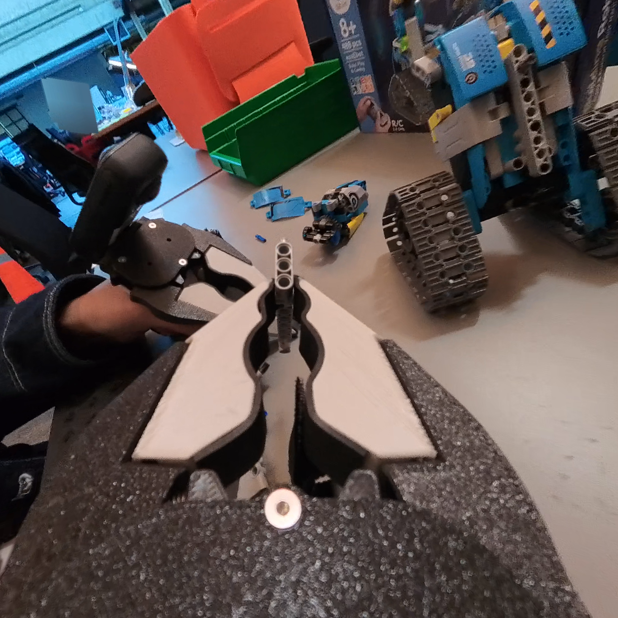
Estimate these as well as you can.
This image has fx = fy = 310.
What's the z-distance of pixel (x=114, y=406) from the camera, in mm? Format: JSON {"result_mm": 70}
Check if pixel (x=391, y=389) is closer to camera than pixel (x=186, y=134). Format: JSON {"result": true}
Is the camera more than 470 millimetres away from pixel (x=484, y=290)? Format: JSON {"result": false}
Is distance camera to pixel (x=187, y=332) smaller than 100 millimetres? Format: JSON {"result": false}
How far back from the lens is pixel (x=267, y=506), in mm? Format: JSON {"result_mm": 51}
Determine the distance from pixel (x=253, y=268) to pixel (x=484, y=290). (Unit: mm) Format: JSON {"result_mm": 181}
